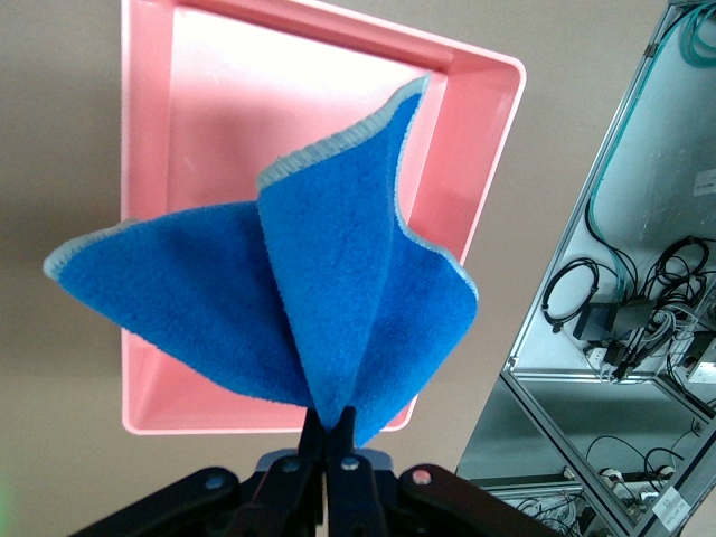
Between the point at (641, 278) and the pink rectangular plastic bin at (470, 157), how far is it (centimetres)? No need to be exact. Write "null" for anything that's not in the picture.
141 cm.
